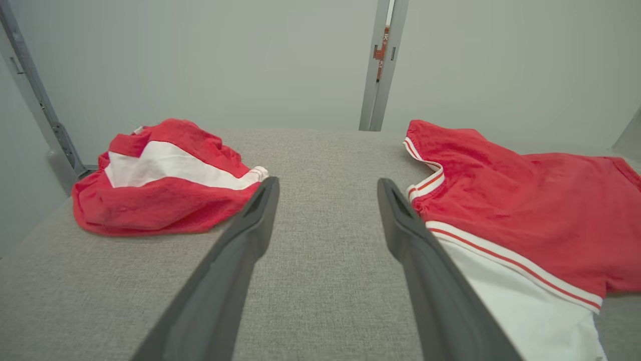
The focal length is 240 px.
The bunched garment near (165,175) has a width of 112 mm.
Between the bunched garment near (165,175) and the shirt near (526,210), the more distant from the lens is the shirt.
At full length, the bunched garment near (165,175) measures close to 234 mm.
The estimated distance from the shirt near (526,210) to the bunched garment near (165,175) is 365 mm.
